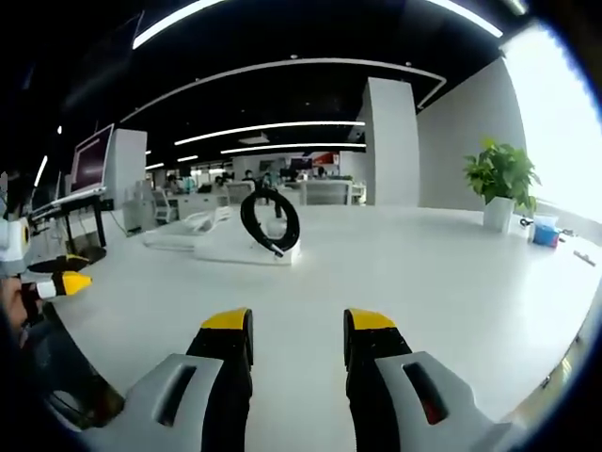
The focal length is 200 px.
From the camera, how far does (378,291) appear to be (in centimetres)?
25.1

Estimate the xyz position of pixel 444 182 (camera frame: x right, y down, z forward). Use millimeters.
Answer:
(2295, -699, 2503)

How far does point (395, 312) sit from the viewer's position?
194 mm

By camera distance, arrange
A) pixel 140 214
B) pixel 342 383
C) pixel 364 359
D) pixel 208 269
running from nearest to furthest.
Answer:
pixel 364 359 → pixel 342 383 → pixel 208 269 → pixel 140 214

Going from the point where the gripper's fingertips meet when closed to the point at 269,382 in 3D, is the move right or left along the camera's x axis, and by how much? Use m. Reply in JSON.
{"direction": "left", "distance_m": 0.032}

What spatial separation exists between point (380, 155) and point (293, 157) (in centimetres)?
272.4

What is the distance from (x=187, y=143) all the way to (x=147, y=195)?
220.7 cm

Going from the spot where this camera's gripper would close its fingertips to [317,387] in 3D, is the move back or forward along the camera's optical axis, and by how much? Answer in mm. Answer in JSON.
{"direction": "back", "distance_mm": 23}

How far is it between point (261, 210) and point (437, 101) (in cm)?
342.6

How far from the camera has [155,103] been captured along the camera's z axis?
263.6cm

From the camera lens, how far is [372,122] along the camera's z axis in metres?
2.56

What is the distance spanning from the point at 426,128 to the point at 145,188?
17.767 feet

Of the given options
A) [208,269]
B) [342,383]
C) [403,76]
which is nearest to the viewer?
[342,383]

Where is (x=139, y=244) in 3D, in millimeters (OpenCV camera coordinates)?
(-470, 53, 450)

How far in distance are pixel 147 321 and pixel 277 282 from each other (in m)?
0.19

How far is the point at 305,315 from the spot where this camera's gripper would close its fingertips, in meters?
0.09

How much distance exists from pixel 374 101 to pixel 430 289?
313.7 cm

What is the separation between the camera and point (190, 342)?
141mm

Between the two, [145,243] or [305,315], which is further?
[145,243]

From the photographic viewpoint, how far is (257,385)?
0.345 feet

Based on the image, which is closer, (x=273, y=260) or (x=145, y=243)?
(x=273, y=260)

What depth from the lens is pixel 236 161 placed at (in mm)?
4847

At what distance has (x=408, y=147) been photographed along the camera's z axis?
8.177 feet

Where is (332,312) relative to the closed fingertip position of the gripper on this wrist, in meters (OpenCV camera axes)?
(0.026, 0.040, 0.079)

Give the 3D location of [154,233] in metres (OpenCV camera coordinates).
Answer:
(-0.494, 0.023, 0.555)

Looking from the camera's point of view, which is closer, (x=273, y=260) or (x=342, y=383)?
(x=342, y=383)

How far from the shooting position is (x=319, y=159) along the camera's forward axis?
481.0 cm
